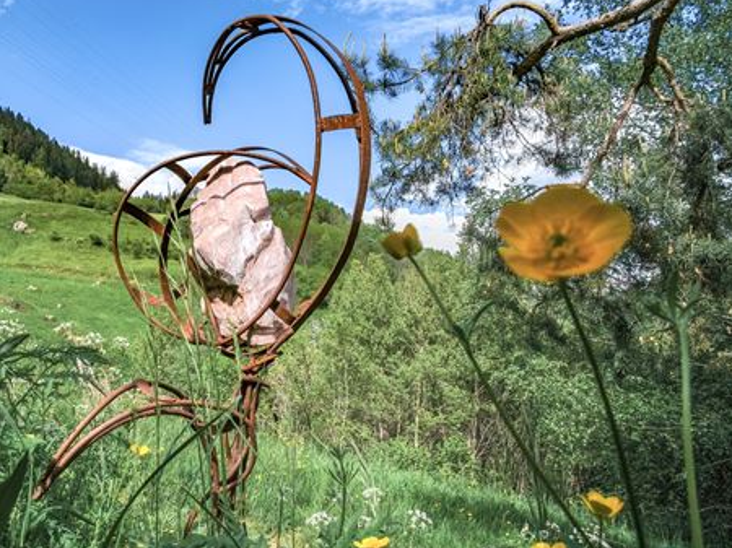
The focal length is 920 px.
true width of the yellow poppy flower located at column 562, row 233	26 mm.
